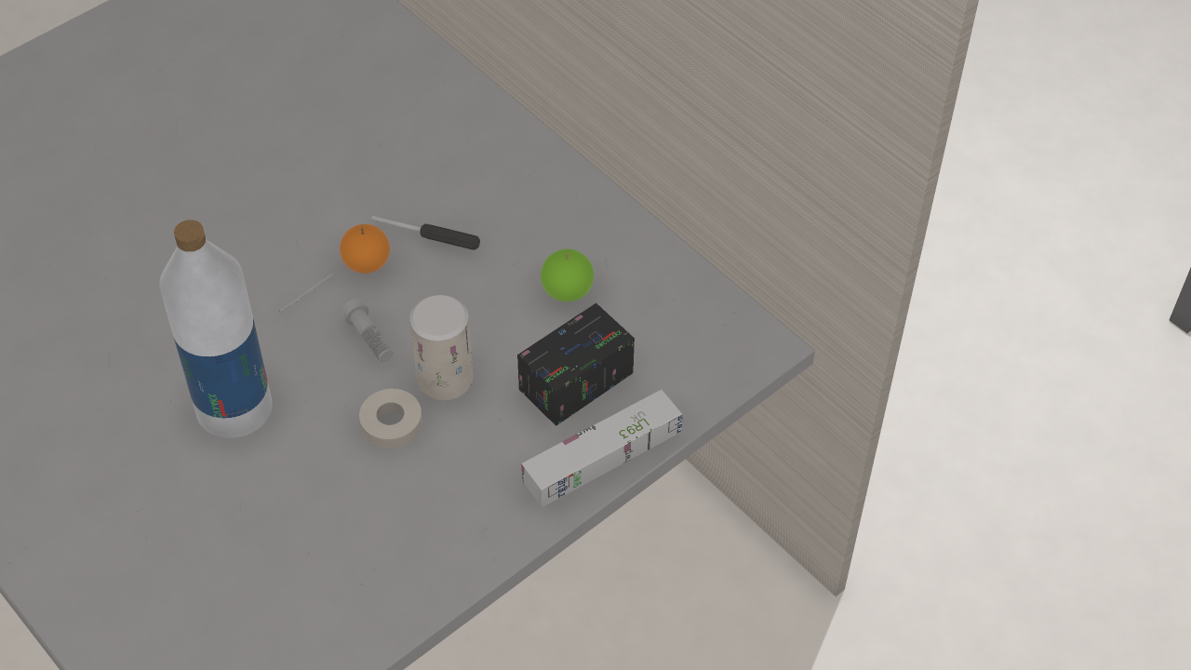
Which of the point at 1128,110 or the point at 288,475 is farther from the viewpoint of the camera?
the point at 1128,110

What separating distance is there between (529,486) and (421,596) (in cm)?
17.6

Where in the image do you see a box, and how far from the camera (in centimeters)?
[601,448], 203.6 centimeters

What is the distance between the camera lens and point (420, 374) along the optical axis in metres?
2.096

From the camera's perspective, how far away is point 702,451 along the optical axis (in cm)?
289.9

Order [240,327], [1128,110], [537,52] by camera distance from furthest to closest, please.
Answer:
[1128,110]
[537,52]
[240,327]

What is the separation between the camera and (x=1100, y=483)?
9.647 ft

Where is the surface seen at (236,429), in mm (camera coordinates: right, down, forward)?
(-409, 108, 2074)

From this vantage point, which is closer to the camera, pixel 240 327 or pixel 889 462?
pixel 240 327

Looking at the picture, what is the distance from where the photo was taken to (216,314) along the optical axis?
1.913m

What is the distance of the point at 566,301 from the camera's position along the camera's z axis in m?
2.191

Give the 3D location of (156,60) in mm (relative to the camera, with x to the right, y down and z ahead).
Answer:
(-595, -371, 2465)

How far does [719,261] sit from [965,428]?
2.284 ft

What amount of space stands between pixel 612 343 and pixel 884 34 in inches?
18.11

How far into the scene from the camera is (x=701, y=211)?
249.7 cm

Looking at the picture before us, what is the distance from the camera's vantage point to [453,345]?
6.695 ft

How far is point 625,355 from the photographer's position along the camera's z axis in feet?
6.907

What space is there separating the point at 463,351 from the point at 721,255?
1.876ft
